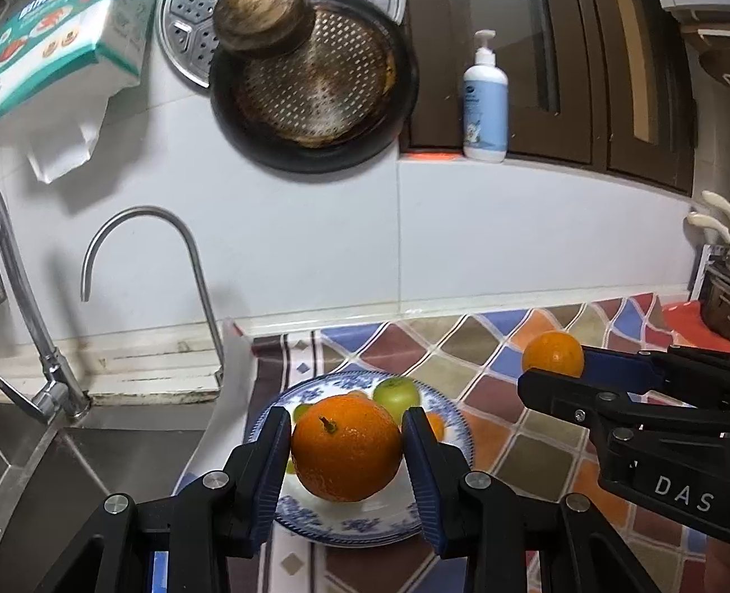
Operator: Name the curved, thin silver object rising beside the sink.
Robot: It is a faucet with a gooseneck spout.
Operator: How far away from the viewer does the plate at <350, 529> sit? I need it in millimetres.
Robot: 220 mm
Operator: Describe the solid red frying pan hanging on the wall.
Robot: The pan hanging on the wall is not red; it is black, with a worn brownish base.
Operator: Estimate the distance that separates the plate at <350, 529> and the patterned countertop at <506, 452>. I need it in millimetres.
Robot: 171 mm
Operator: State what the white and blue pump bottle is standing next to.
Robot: The pump bottle is standing on the ledge next to the dark brown window frame.
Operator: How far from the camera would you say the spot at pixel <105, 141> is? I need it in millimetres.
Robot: 314 mm
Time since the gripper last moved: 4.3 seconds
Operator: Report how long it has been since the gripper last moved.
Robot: 4.3 seconds
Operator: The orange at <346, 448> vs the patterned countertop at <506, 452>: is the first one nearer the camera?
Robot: yes
